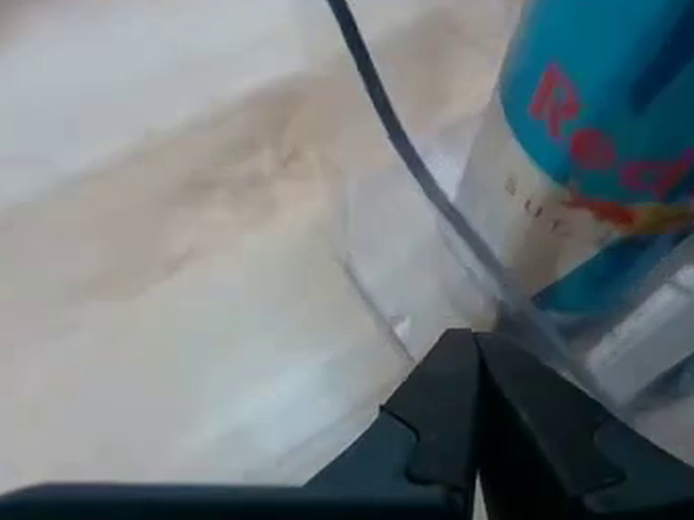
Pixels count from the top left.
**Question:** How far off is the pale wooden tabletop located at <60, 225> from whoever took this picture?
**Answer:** Estimated at 18.9 centimeters.

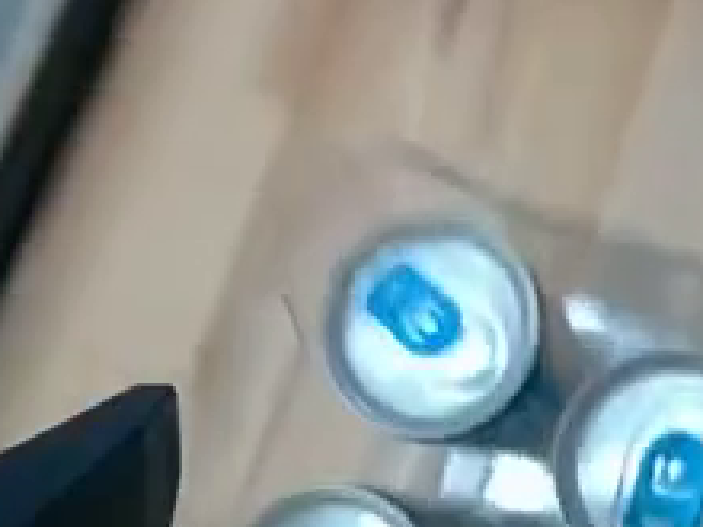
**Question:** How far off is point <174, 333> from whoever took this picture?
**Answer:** Estimated at 41.0 centimeters.

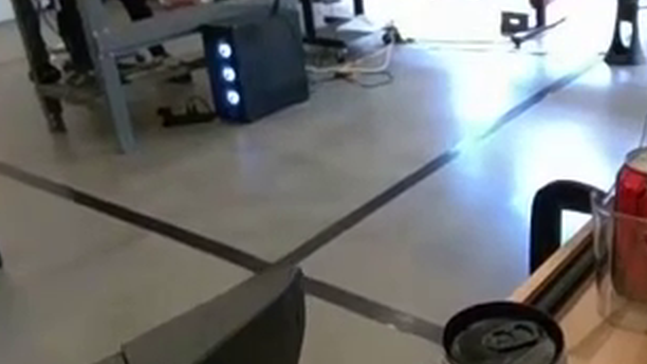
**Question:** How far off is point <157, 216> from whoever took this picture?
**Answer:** Estimated at 269.8 centimeters.

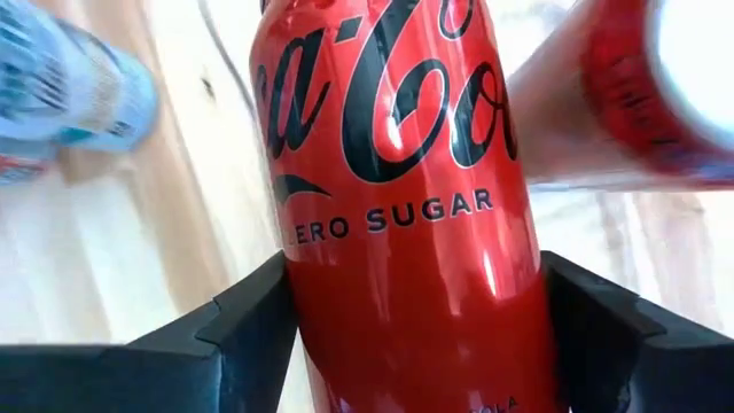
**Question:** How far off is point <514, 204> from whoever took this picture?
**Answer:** Estimated at 8.0 centimeters.

